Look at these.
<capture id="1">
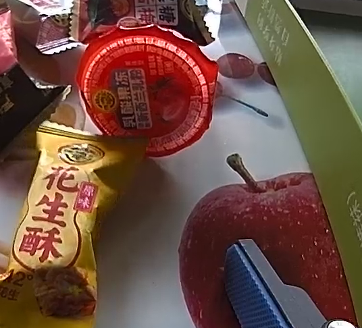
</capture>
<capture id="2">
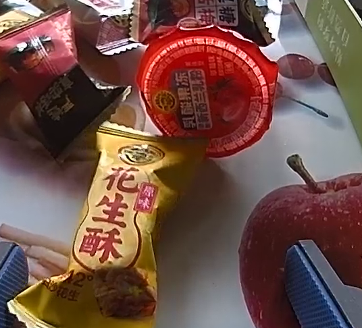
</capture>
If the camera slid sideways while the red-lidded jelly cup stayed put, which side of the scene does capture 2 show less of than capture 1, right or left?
right
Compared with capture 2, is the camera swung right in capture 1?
yes
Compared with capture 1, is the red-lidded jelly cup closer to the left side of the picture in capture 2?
no
